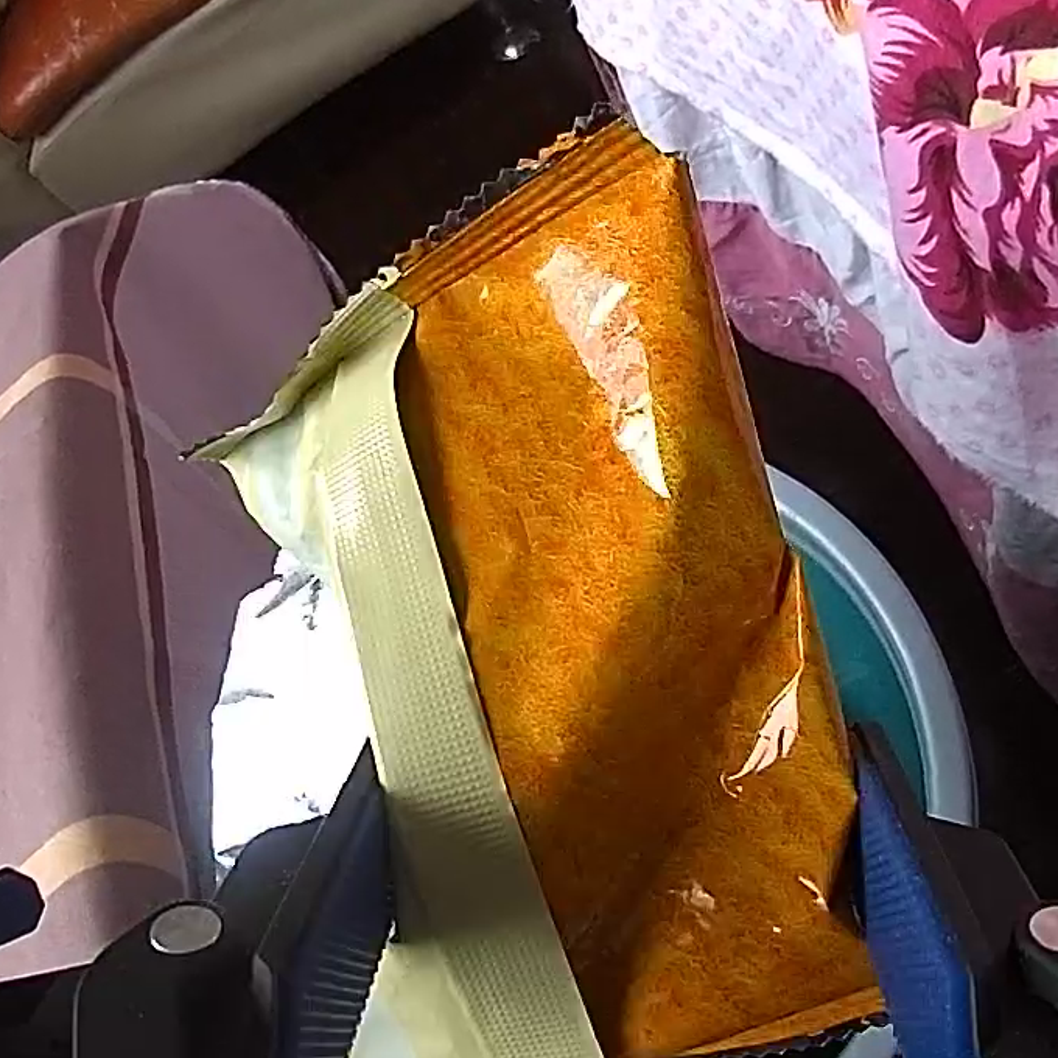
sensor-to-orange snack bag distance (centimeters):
11
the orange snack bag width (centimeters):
4
